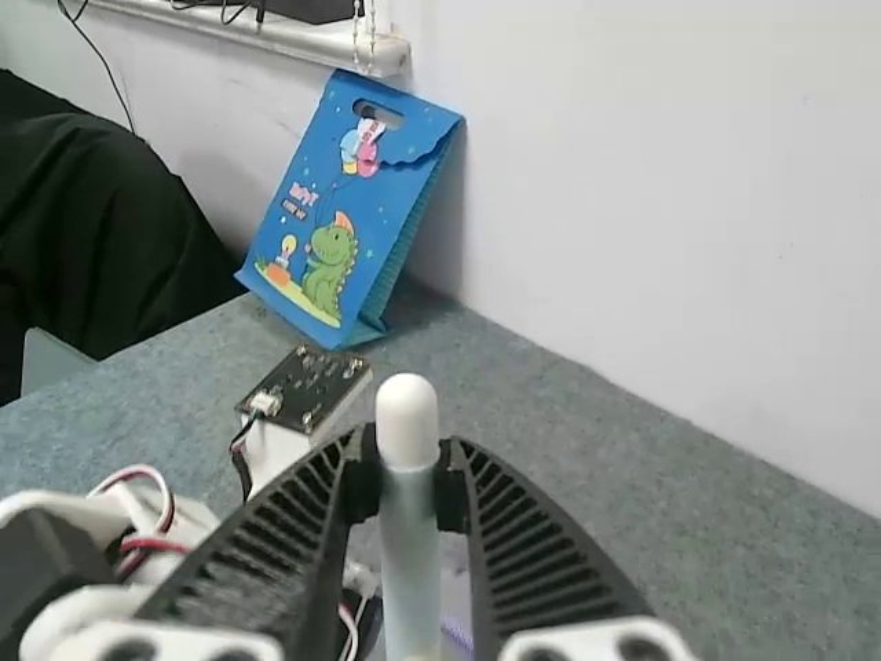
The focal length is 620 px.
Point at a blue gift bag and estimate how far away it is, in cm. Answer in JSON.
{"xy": [351, 207], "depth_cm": 67.7}
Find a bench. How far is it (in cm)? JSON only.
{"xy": [716, 552], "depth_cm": 45.7}
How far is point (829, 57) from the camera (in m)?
0.386
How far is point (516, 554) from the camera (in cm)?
9.3
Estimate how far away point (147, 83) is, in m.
1.062
